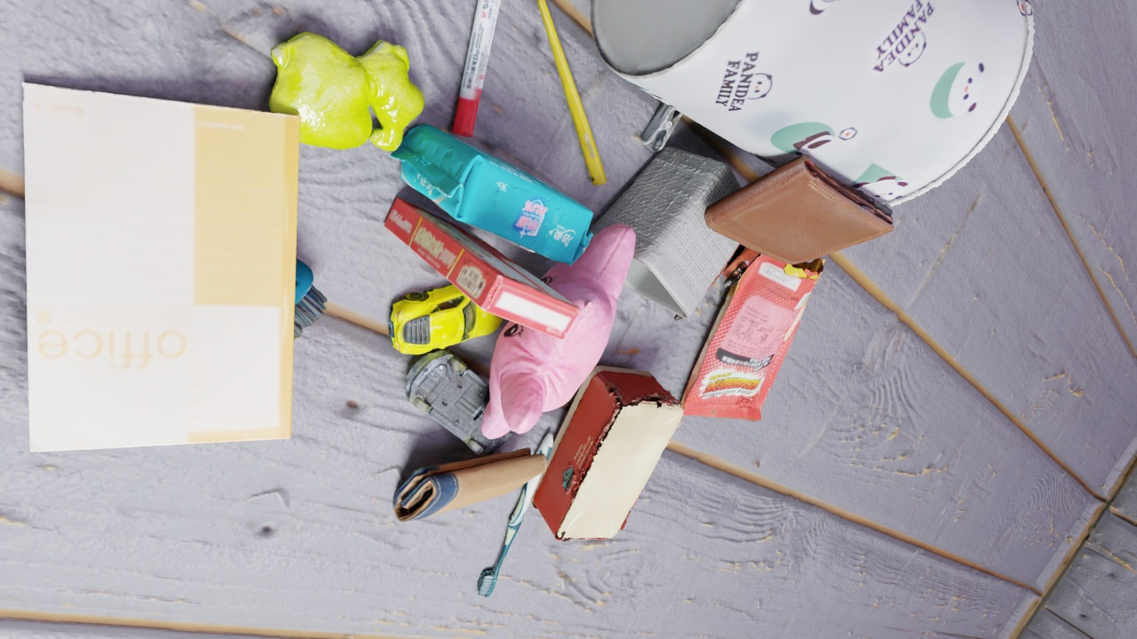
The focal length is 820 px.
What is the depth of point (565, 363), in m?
0.588
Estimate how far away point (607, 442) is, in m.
0.745
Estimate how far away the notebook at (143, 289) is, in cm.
48.3
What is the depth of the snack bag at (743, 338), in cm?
87.1
